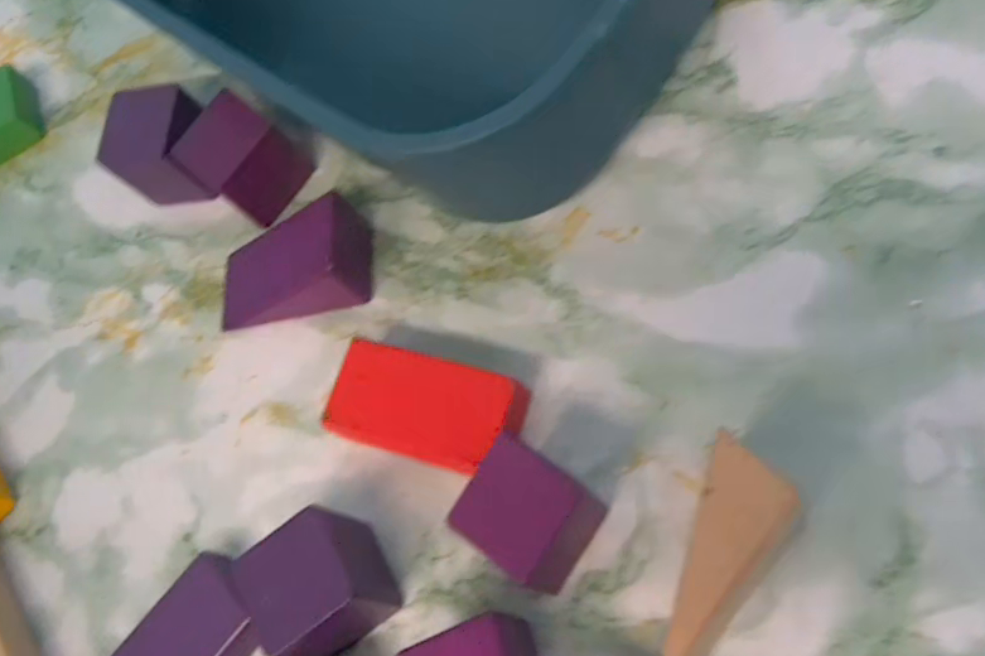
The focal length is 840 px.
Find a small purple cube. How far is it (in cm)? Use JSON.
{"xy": [529, 514], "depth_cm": 22.6}
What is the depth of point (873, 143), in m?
0.27
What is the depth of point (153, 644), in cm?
25.5
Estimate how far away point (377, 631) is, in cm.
25.6
